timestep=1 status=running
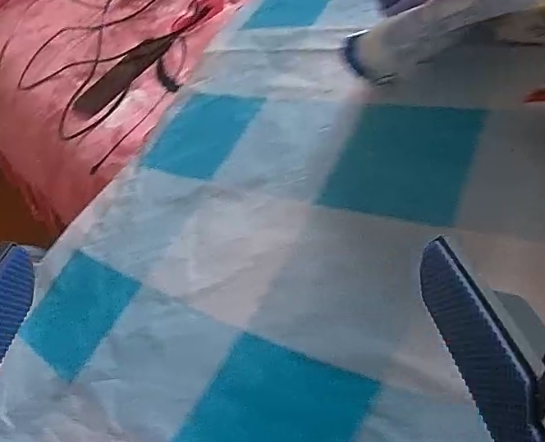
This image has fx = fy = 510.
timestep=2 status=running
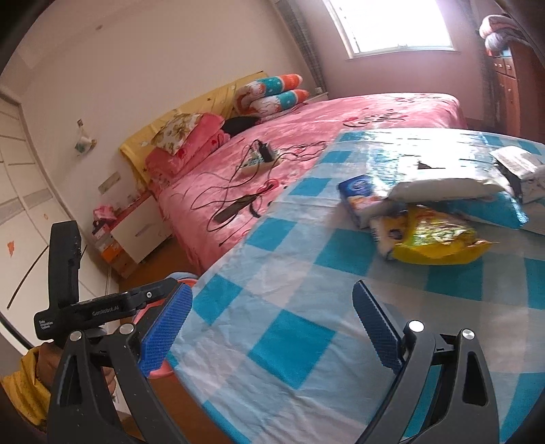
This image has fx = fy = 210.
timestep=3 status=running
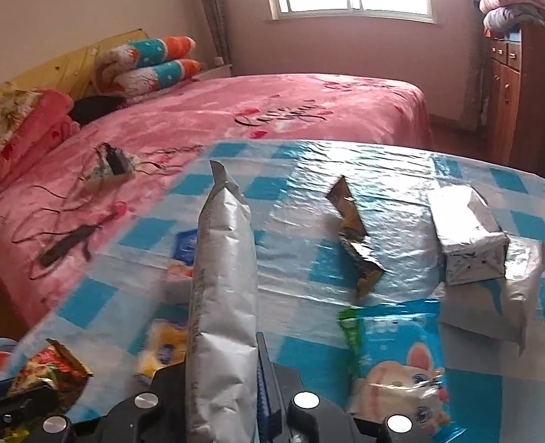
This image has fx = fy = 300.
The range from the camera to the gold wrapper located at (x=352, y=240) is 26.4 centimeters.
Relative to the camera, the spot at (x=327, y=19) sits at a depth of 213.8 centimeters.
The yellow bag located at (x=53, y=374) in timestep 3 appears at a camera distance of 13.5 centimeters.
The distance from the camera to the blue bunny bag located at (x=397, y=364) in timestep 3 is 14.9 centimeters.
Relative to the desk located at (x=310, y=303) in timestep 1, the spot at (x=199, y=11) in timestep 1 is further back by 41.8 centimeters.
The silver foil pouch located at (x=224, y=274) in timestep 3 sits 9.0 centimeters from the camera.
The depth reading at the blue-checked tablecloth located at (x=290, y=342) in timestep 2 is 15.3 centimeters.
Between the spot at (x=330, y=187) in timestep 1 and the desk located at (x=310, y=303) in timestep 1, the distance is 5.0 centimeters.
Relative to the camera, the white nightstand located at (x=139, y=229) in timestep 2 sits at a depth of 152.2 centimeters.
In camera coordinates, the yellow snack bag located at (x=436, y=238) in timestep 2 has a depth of 11.8 centimeters.
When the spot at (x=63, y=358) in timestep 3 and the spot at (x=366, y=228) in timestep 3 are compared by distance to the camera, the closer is the spot at (x=63, y=358) in timestep 3.
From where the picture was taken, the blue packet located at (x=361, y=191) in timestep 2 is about 22.5 centimeters away.
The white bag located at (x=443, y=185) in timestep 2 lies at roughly 13.9 centimeters from the camera.
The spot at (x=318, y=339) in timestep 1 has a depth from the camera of 16.5 centimeters.
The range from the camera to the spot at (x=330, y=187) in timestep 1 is 20.0 centimeters.
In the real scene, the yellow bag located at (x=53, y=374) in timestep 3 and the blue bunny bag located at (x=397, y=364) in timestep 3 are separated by 20.9 centimeters, point to point.
